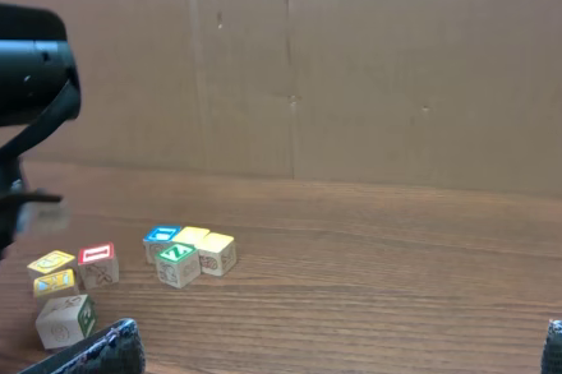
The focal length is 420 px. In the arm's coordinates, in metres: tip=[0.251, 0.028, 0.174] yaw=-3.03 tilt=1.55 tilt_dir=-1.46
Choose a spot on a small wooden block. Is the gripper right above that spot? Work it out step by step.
Small wooden block: at (67, 319)
Spot straight below the gripper: below the image
Error right in the image ≈ -0.217 m
Error up in the image ≈ 0.177 m
Image right, in the arm's axes = (cos(yaw), sin(yaw)) = (cos(-3.03), sin(-3.03)) = (-0.994, -0.111)
Image up, in the arm's axes = (-sin(yaw), cos(yaw)) = (0.111, -0.994)
Move = error right · image right + error up · image up = -0.217 · (-0.994, -0.111) + 0.177 · (0.111, -0.994) = (0.235, -0.152) m
Goal = tip + move = (0.251, 0.028) + (0.235, -0.152) = (0.486, -0.124) m
Distance to move = √(0.235² + (-0.152)²) = 0.280 m
Lined up (within 0.02 m)? 0.280 ≥ 0.02, so no
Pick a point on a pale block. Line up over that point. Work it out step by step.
Pale block: at (97, 257)
Spot straight below the gripper: below the image
Error right in the image ≈ -0.236 m
Error up in the image ≈ 0.259 m
Image right, in the arm's axes = (cos(yaw), sin(yaw)) = (cos(-3.03), sin(-3.03)) = (-0.994, -0.111)
Image up, in the arm's axes = (-sin(yaw), cos(yaw)) = (0.111, -0.994)
Move = error right · image right + error up · image up = -0.236 · (-0.994, -0.111) + 0.259 · (0.111, -0.994) = (0.263, -0.231) m
Goal = tip + move = (0.251, 0.028) + (0.263, -0.231) = (0.514, -0.203) m
Distance to move = √(0.263² + (-0.231)²) = 0.350 m
Already lined up (within 0.02 m)? 0.350 ≥ 0.02, so no
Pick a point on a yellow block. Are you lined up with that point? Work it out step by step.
Yellow block: at (58, 281)
Spot straight below the gripper: below the image
Error right in the image ≈ -0.252 m
Error up in the image ≈ 0.222 m
Image right, in the arm's axes = (cos(yaw), sin(yaw)) = (cos(-3.03), sin(-3.03)) = (-0.994, -0.111)
Image up, in the arm's axes = (-sin(yaw), cos(yaw)) = (0.111, -0.994)
Move = error right · image right + error up · image up = -0.252 · (-0.994, -0.111) + 0.222 · (0.111, -0.994) = (0.275, -0.193) m
Goal = tip + move = (0.251, 0.028) + (0.275, -0.193) = (0.526, -0.165) m
Distance to move = √(0.275² + (-0.193)²) = 0.336 m
Lined up (within 0.02 m)? 0.336 ≥ 0.02, so no
